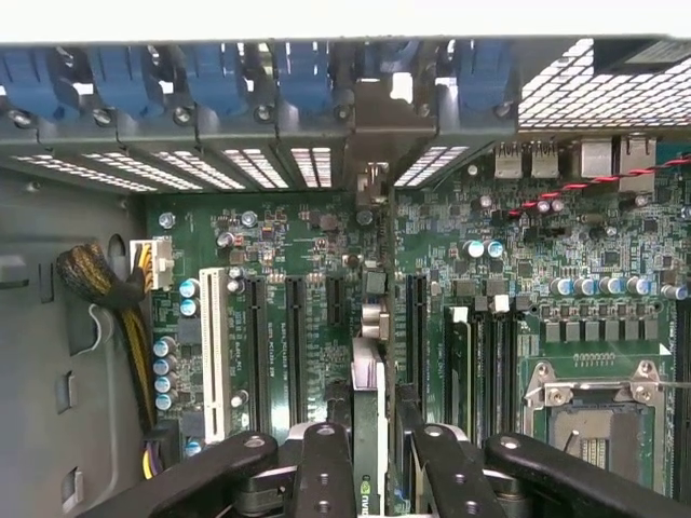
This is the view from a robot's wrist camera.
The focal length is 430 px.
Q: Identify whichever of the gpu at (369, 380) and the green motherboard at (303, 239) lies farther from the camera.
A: green motherboard
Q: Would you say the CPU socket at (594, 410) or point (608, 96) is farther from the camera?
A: CPU socket at (594, 410)
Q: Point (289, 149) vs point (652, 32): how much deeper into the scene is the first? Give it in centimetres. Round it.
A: 5
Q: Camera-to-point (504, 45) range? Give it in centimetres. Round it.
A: 9
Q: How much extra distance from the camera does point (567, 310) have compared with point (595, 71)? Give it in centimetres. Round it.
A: 12
